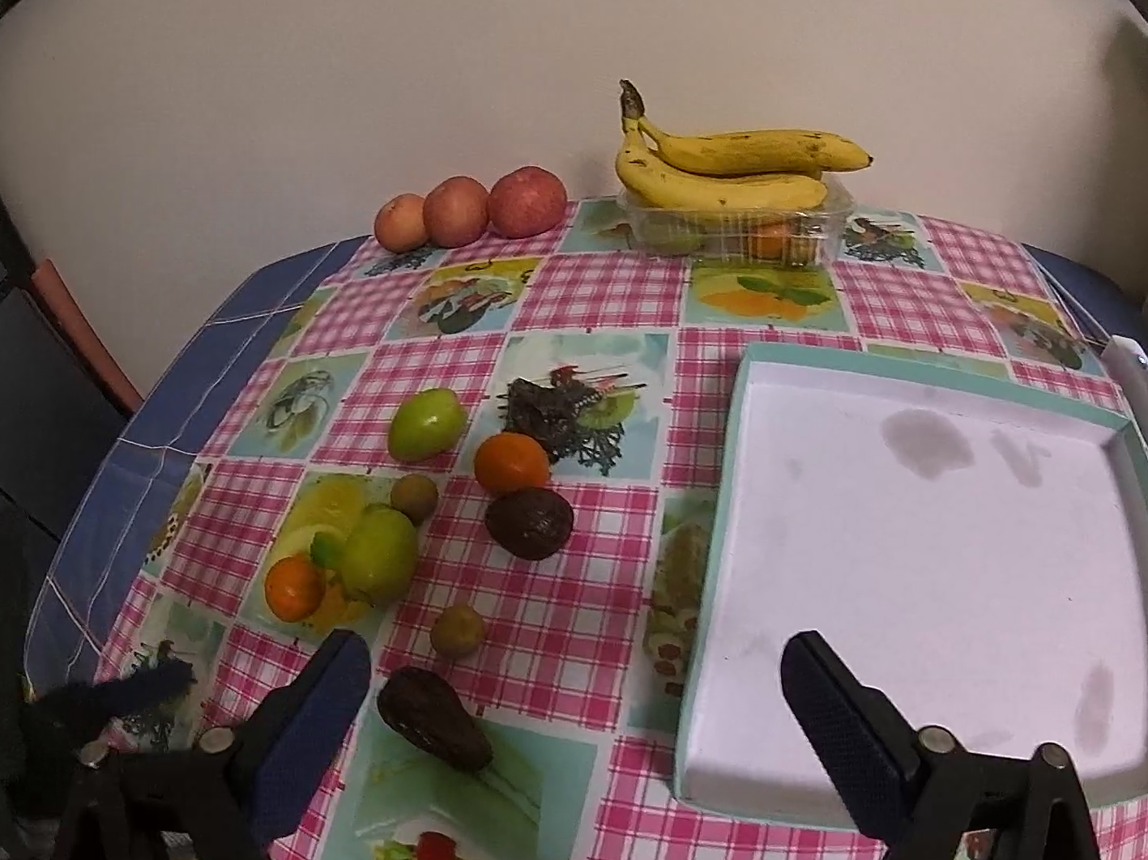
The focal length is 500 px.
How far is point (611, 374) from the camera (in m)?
0.303
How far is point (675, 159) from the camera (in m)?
0.326
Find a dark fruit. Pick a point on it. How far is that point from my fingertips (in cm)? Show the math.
Where the fingertips would meet: pixel (575, 630), depth: about 12.9 cm
Dark fruit: pixel (531, 523), depth: about 22.1 cm
Ahead = object depth - fingertip depth = 22.1 - 12.9 = 9.2 cm
Right of the fingertips: about -1.9 cm
Down from the fingertips: about -2.3 cm
Total distance = sqrt(ahead^2 + right^2 + down^2) = sqrt(9.2^2 + (-1.9)^2 + (-2.3)^2) = 9.7 cm
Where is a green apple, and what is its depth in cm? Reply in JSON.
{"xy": [427, 424], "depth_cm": 27.4}
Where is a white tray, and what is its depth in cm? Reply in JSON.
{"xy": [967, 534], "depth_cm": 19.0}
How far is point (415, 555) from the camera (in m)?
0.240
